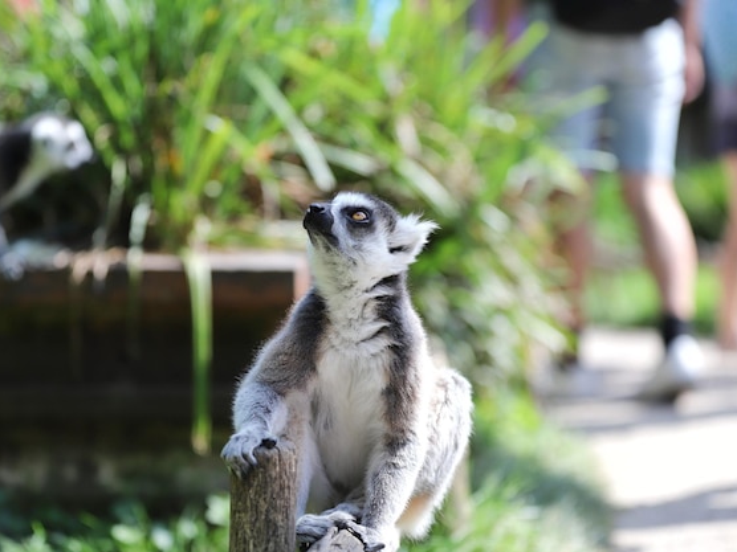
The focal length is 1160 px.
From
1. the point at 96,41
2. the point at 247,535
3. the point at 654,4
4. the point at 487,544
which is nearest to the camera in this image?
the point at 247,535

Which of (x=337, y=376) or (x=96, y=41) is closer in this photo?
(x=337, y=376)

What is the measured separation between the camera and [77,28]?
4.44 metres

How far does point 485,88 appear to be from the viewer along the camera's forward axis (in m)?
5.56

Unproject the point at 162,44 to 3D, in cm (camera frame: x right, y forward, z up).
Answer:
(-76, 425, 85)

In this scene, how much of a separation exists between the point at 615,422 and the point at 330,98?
2.22 m

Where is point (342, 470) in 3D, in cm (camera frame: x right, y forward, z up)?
(-5, 245, -41)

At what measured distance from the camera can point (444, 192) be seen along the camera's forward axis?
4.81 meters

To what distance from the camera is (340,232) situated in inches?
89.9

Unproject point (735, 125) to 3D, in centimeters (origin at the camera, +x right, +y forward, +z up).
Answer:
(211, 670, 87)

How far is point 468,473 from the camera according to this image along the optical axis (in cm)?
422

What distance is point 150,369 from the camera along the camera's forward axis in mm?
4098

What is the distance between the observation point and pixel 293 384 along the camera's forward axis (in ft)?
7.64

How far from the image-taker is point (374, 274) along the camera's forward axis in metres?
2.38

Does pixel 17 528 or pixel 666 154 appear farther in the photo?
pixel 666 154

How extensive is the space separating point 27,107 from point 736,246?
13.9 ft

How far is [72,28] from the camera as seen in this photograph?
441 cm

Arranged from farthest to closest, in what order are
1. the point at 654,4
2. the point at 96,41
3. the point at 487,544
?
the point at 654,4 → the point at 96,41 → the point at 487,544

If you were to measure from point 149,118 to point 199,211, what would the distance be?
0.38 metres

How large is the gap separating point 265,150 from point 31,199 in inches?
36.6

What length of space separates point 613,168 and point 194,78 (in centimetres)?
254

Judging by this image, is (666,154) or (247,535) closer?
(247,535)

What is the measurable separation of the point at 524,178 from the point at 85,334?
7.06ft
